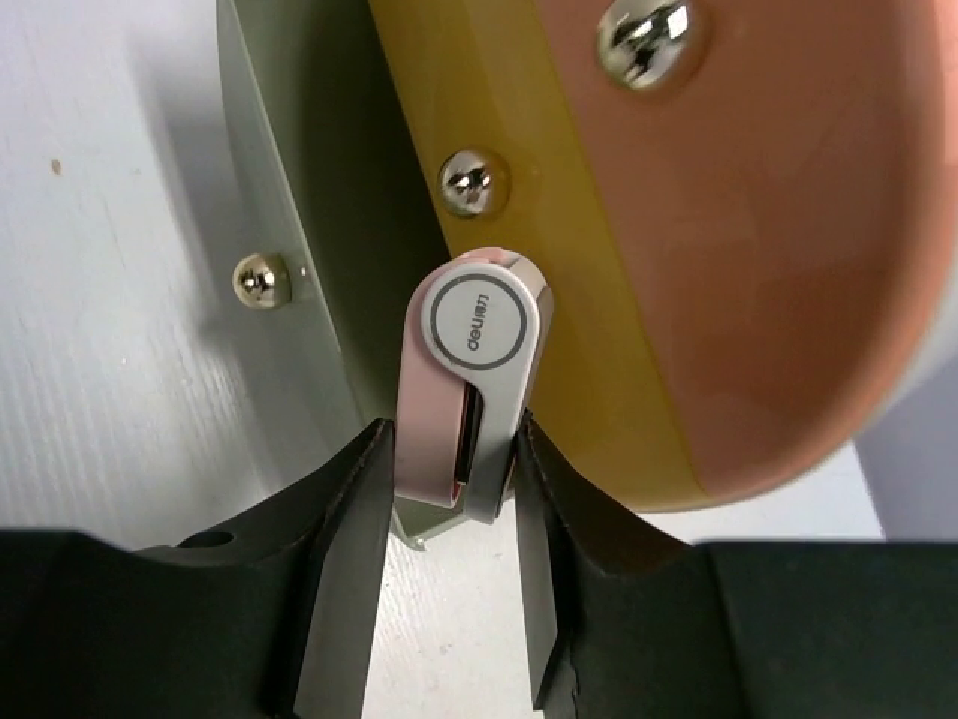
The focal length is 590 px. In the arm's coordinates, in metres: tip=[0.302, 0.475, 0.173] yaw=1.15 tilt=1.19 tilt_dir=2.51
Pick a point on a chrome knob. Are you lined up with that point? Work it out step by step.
Chrome knob: pixel (473, 179)
Where the gripper would land if lowered vertically: (454, 433)
Offset right in the image ≈ 0.007 m
Offset up in the image ≈ 0.078 m
Image right, in the arm's axes = (cos(yaw), sin(yaw)) = (cos(1.15), sin(1.15)) = (0.408, 0.913)
Image up, in the arm's axes = (-sin(yaw), cos(yaw)) = (-0.913, 0.408)
Move = offset right × image right + offset up × image up = 0.007 × (0.408, 0.913) + 0.078 × (-0.913, 0.408) = (-0.068, 0.038) m
Goal = tip + move = (0.302, 0.475) + (-0.068, 0.038) = (0.234, 0.513) m
Length of the move = √((-0.068)² + 0.038²) = 0.078 m
Lined up (within 0.02 m)? 0.078 ≥ 0.02, so no
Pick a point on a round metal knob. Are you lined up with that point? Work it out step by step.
Round metal knob: pixel (261, 276)
Where the gripper would land if lowered vertically: (454, 433)
Offset right in the image ≈ -0.041 m
Offset up in the image ≈ 0.065 m
Image right, in the arm's axes = (cos(yaw), sin(yaw)) = (cos(1.15), sin(1.15)) = (0.408, 0.913)
Image up, in the arm's axes = (-sin(yaw), cos(yaw)) = (-0.913, 0.408)
Move = offset right × image right + offset up × image up = -0.041 × (0.408, 0.913) + 0.065 × (-0.913, 0.408) = (-0.076, -0.011) m
Goal = tip + move = (0.302, 0.475) + (-0.076, -0.011) = (0.226, 0.464) m
Length of the move = √((-0.076)² + (-0.011)²) = 0.077 m
Lined up (within 0.02 m)? 0.077 ≥ 0.02, so no
